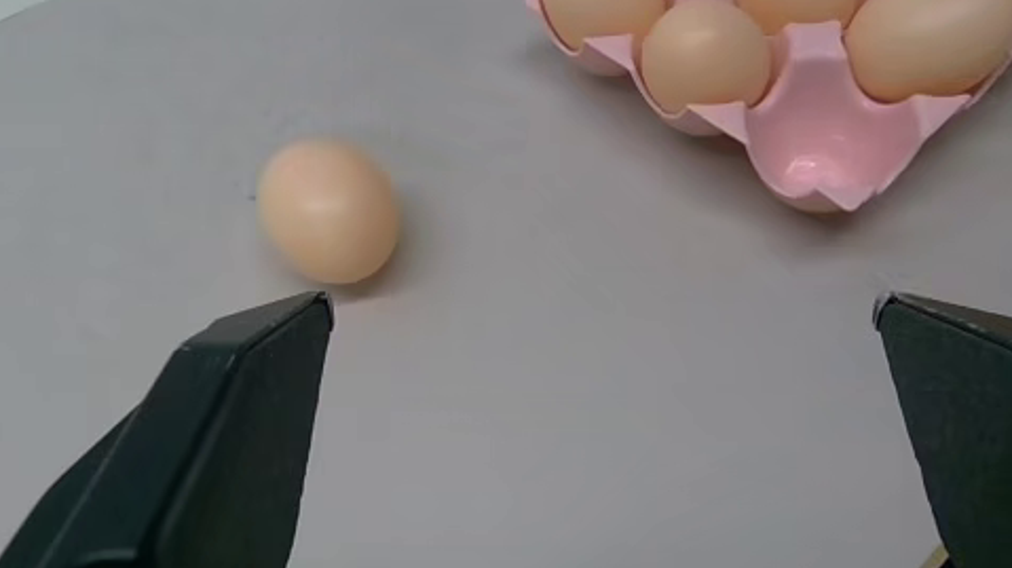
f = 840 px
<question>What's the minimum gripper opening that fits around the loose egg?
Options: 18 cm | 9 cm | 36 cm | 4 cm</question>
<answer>4 cm</answer>
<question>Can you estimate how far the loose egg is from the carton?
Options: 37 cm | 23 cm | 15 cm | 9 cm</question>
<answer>15 cm</answer>
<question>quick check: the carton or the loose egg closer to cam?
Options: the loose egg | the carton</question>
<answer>the loose egg</answer>
